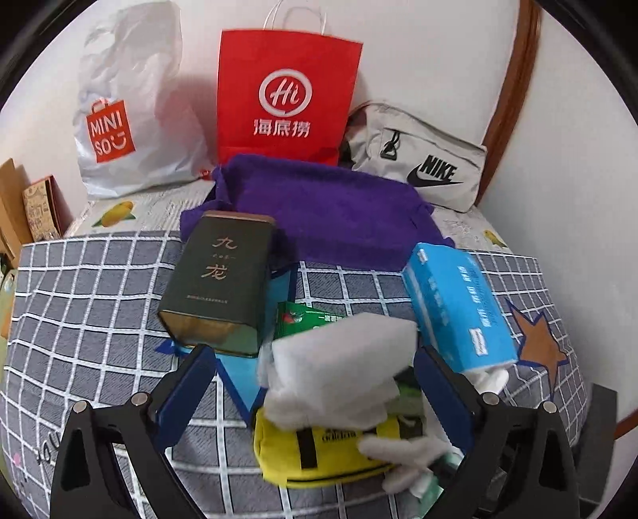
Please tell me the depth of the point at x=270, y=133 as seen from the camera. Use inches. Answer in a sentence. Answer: I'd say 14.4 in.
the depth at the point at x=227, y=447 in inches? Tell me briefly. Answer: Approximately 5.6 in.
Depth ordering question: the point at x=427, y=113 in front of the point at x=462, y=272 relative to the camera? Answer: no
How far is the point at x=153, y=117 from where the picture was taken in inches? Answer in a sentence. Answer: Its depth is about 9.0 in.
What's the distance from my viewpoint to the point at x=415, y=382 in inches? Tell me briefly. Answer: 6.2 in, roughly.
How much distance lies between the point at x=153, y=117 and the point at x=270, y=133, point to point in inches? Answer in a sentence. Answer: My estimate is 8.0 in.
